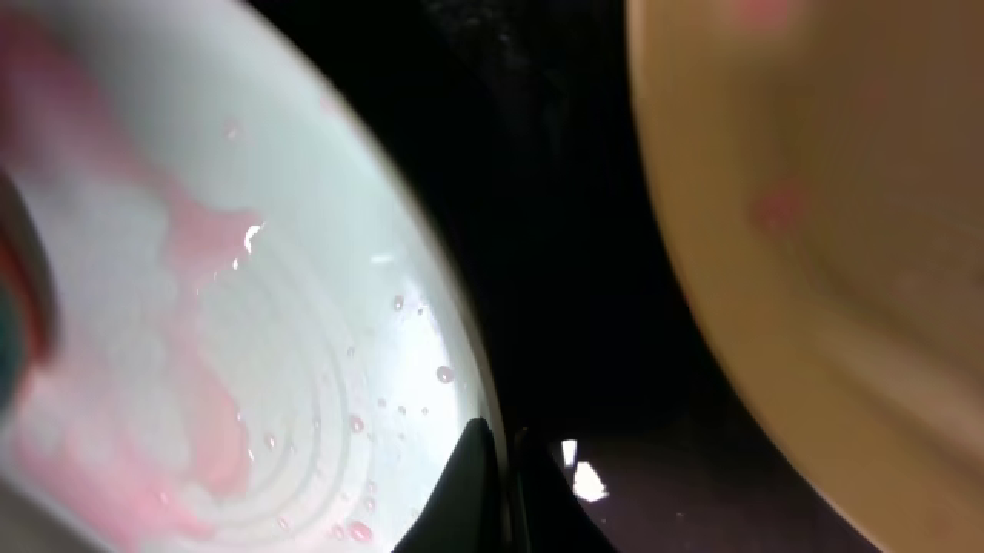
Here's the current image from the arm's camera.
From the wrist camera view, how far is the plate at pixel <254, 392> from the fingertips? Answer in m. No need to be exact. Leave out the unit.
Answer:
0.06
